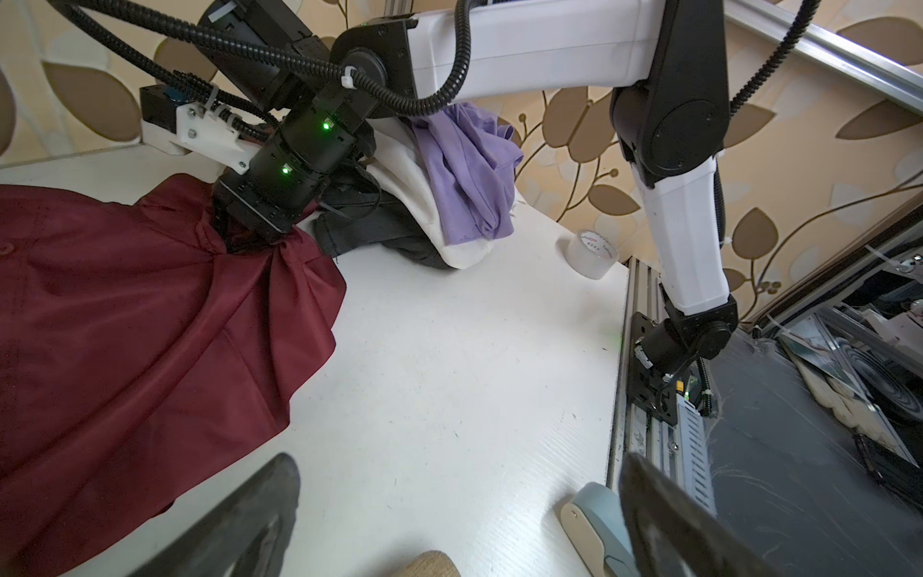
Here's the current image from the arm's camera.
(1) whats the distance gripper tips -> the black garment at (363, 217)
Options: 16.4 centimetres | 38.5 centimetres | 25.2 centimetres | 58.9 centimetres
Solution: 38.5 centimetres
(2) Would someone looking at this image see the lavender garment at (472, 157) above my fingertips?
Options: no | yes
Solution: yes
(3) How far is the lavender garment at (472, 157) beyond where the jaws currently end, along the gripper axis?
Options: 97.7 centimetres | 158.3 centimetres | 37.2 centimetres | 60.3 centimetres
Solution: 37.2 centimetres
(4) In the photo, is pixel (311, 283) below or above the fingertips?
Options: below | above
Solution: above
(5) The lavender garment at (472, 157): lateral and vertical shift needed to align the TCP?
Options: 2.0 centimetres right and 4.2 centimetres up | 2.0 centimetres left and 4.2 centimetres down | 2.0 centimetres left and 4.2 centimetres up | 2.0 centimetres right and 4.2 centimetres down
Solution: 2.0 centimetres right and 4.2 centimetres up
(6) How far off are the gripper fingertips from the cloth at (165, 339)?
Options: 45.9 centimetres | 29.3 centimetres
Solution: 29.3 centimetres
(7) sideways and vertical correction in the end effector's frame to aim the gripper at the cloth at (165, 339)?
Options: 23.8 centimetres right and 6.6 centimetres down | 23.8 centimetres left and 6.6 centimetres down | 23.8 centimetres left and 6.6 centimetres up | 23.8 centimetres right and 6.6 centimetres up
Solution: 23.8 centimetres left and 6.6 centimetres down
